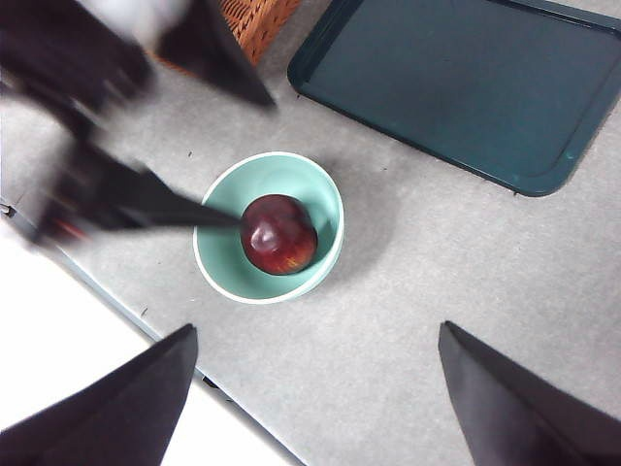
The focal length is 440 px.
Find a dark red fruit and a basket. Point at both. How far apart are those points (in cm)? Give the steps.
Dark red fruit: at (278, 235), depth ≈ 31.8 cm
Basket: at (255, 21), depth ≈ 38.7 cm
Difference in the image plane ≈ 18.9 cm
Depth difference = 38.7 - 31.8 = 6.9 cm
Straight-line distance = sqrt(difference in the image plane^2 + depth difference^2) = sqrt(18.9^2 + 6.9^2) = 20.1 cm
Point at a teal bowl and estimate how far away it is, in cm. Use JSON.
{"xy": [287, 174], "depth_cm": 35.4}
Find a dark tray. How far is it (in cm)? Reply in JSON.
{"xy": [501, 87], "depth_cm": 36.3}
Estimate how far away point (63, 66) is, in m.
0.183
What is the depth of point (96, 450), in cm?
7.6
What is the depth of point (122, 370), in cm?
9.4
